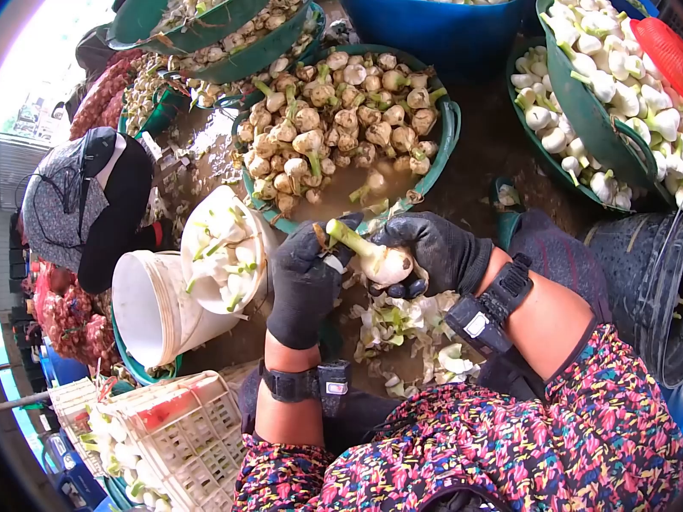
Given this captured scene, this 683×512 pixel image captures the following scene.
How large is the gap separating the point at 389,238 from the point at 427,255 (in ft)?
0.133

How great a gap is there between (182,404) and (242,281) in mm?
298

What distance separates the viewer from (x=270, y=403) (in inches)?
10.03

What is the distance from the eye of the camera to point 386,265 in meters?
0.254

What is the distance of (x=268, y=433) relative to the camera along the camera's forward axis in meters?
0.242

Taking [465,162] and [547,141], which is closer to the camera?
[547,141]

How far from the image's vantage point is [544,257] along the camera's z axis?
25.4 centimetres

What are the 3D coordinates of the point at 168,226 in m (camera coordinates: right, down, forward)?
(-0.744, -0.122, 0.948)

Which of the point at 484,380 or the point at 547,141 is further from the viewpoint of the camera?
the point at 547,141

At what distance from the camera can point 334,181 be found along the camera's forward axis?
1.966 ft

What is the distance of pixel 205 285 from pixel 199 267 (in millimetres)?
60

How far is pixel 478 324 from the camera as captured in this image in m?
0.210

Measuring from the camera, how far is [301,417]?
253 millimetres

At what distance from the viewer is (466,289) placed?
0.787 feet

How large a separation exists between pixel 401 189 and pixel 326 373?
0.432m

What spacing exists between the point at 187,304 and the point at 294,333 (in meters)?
0.475

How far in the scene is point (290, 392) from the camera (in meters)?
0.246

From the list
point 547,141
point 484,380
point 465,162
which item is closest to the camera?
point 484,380

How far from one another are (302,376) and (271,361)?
0.036m

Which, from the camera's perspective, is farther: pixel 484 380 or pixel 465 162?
pixel 465 162

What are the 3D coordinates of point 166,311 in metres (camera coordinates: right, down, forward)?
(-0.405, 0.127, 0.500)

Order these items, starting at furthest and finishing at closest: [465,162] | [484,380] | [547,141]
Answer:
[465,162] → [547,141] → [484,380]

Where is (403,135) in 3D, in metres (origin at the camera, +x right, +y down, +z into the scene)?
(0.133, -0.265, 0.521)
